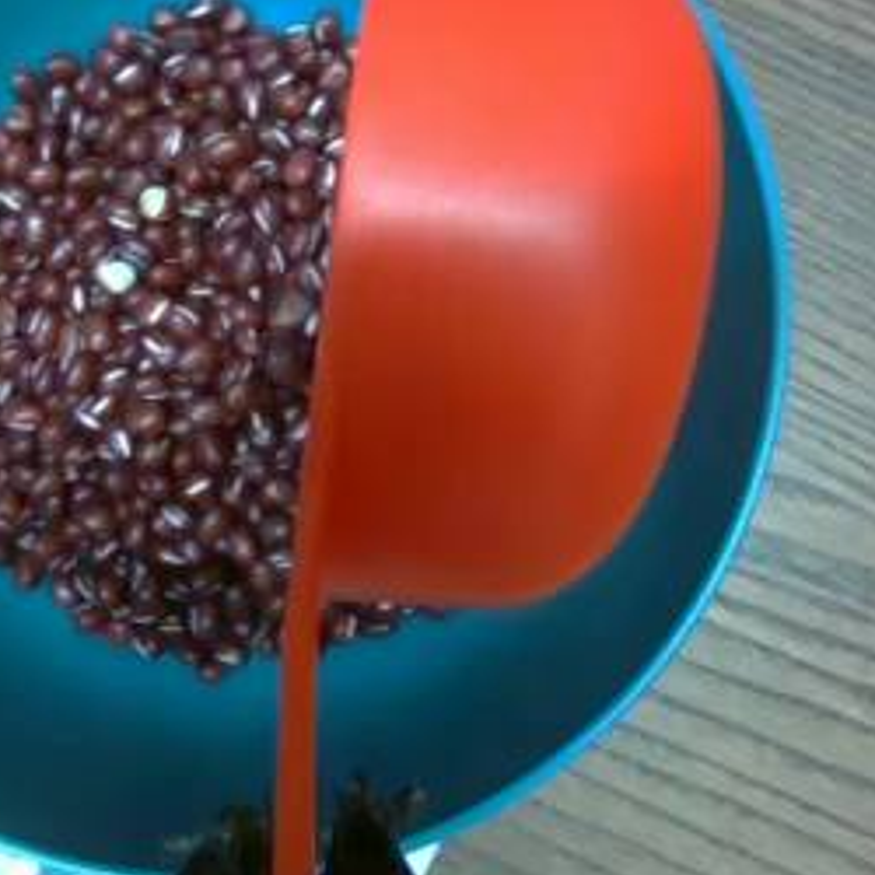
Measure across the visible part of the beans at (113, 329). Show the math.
True size ≈ 11.7 cm
Opposite edges: (76, 626), (154, 11)
Apparent size = sqrt((154 - 76)^2 + (626 - 11)^2) = 620 px
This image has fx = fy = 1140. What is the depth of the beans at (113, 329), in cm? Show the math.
Depth = focal length * true size / apparent size = 1140 * 11.7 / 620 = 21.5 cm
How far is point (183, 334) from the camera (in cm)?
20.8
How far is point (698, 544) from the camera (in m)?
0.16
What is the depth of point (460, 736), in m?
0.18
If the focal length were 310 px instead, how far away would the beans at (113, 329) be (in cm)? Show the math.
Depth = focal length * true size / apparent size = 310 * 11.7 / 620 = 5.8 cm
